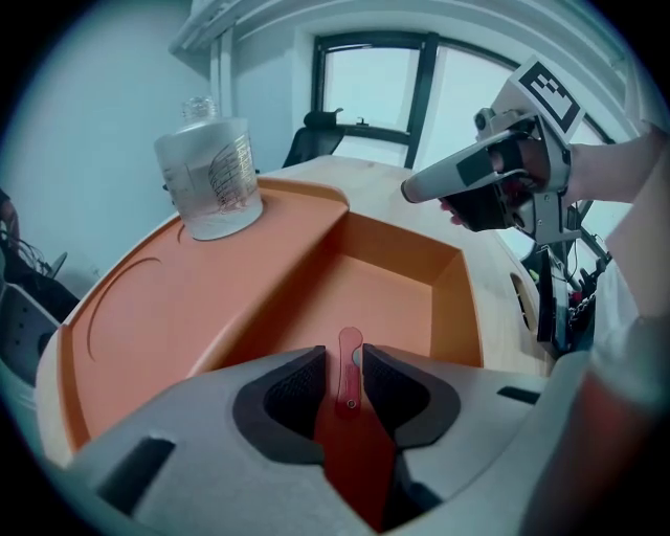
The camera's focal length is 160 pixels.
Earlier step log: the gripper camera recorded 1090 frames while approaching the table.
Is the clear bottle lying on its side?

No, it's upright.

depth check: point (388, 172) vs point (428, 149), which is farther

point (428, 149)

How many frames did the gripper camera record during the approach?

It recorded 1090 frames during the approach.

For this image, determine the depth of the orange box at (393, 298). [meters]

0.148

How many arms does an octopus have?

An octopus has eight arms.

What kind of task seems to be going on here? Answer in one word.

Grasping

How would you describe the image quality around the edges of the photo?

Fisheye distortion with dark corners

